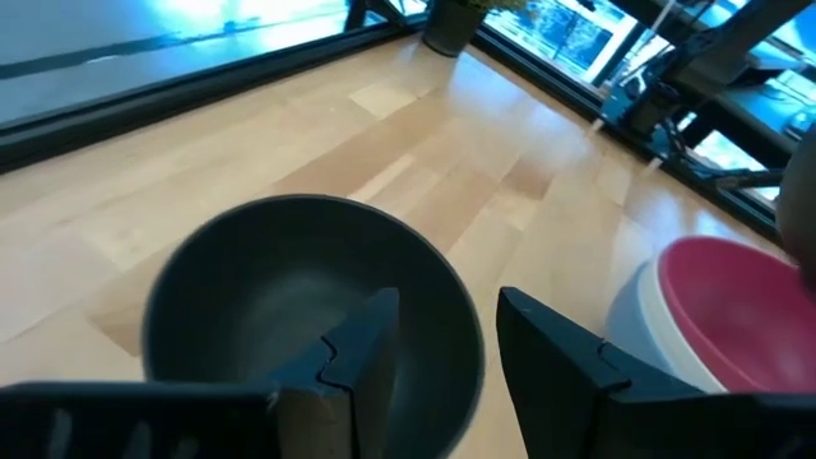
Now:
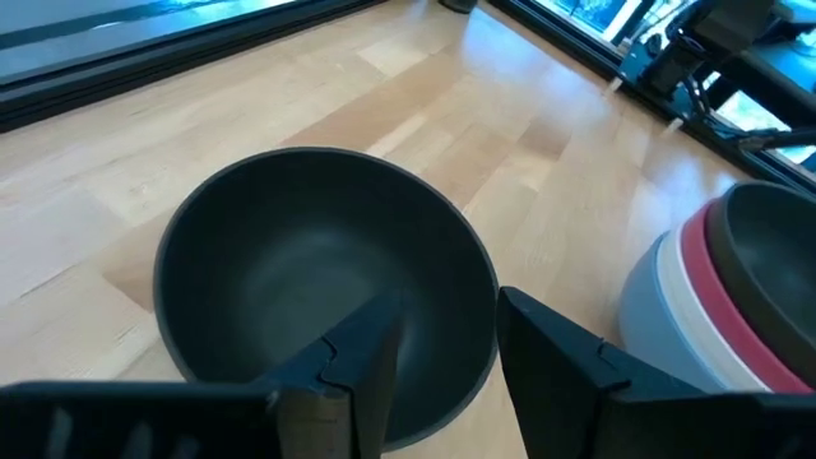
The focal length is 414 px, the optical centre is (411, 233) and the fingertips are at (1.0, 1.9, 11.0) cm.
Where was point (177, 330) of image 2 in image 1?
[164, 372]
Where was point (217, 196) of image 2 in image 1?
[208, 243]
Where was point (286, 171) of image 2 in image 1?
[275, 219]
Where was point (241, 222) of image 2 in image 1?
[231, 267]
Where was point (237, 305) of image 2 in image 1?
[225, 348]
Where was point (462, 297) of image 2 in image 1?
[444, 337]
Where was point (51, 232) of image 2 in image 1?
[40, 276]
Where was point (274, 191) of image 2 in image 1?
[264, 237]
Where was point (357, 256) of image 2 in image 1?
[341, 298]
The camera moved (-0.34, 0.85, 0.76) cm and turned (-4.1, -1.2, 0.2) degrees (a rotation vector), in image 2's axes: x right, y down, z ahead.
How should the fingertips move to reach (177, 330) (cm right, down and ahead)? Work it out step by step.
Same point in image 1: (164, 372)
Lens distortion: small
With the camera's turn undone = (164, 372) rotated by (4.1, 1.2, -0.2) degrees = (181, 339)
Parallax in y = 339 − 330 = 9 px, too small to triangulate
Estimated depth ≈ 15.3 cm
Right of the camera = (x − centre x) × depth ÷ focal length = (177 − 411) × 15.3 ÷ 414 = -8.6 cm
Down from the camera = (y − centre y) × depth ÷ focal length = (330 − 233) × 15.3 ÷ 414 = 3.6 cm
From the fingertips = (right, down, depth) − fingertips = (-8.6, 3.6, 15.3) − (1.0, 1.9, 11.0) = (-9.6, 1.7, 4.3) cm
Between the fingers? no
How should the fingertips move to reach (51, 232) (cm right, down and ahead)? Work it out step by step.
Same point in image 1: (40, 276)
Lens distortion: small
With the camera's turn undone = (40, 276) rotated by (4.1, 1.2, -0.2) degrees = (57, 247)
Parallax in y = 247 − 232 = 15 px
Pixels from centre = 247 − 233 = 14 px
Depth = (focal length × move down − pixels from centre × move ahead) ÷ parallax = (414 × 0.85 − 14 × 0.76) ÷ 15 = (351.9 − 10.64) ÷ 15 = 341.26 ÷ 15 = 22.8 cm
Right of the camera ≈ -20.1 cm
Down from the camera ≈ -0.1 cm
From the fingertips = (right, down, depth) − fingertips = (-20.1, -0.1, 22.8) − (1.0, 1.9, 11.0) = (-21.1, -2.0, 11.8) cm
Between the fingers? no
